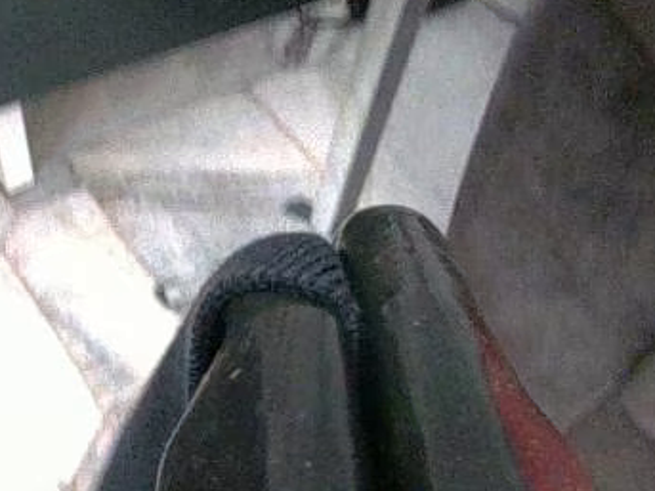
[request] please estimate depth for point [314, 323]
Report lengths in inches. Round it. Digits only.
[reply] 3
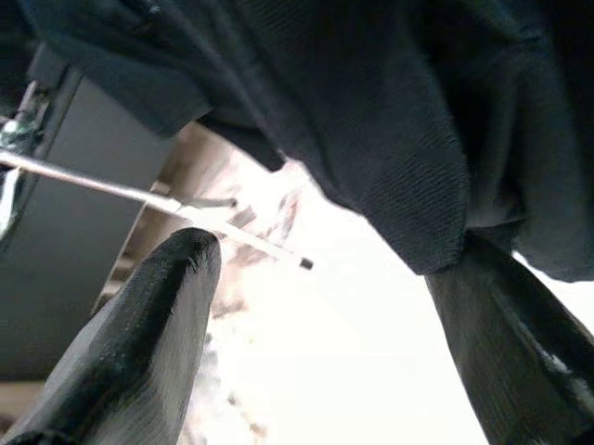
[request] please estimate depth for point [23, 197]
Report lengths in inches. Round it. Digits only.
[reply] 41
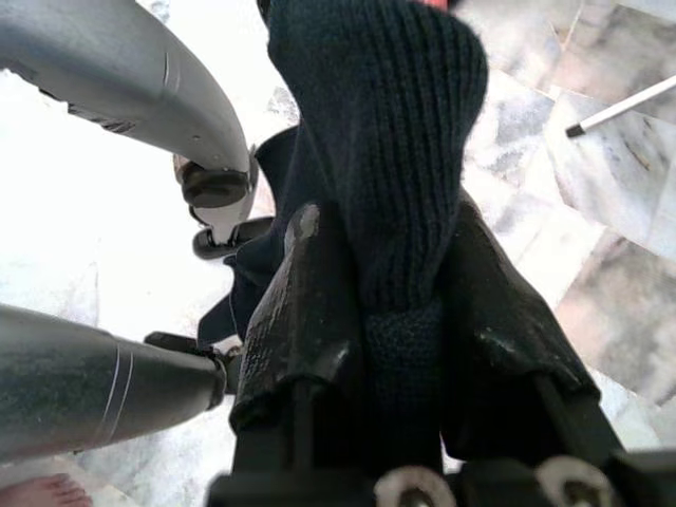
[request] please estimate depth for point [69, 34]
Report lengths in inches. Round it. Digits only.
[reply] 9
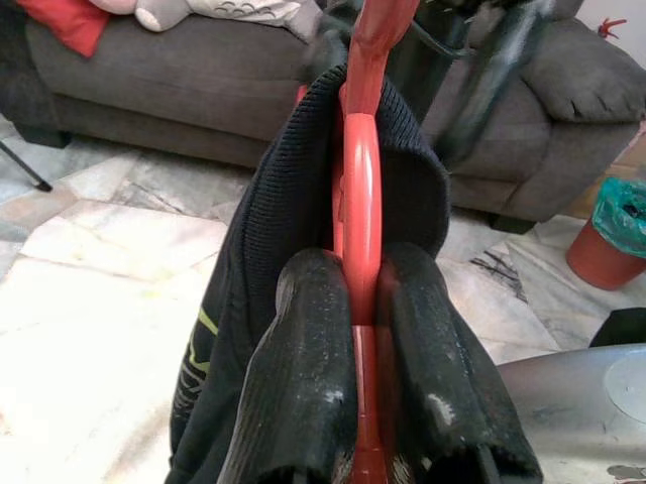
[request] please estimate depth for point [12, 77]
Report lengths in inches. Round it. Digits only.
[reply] 43
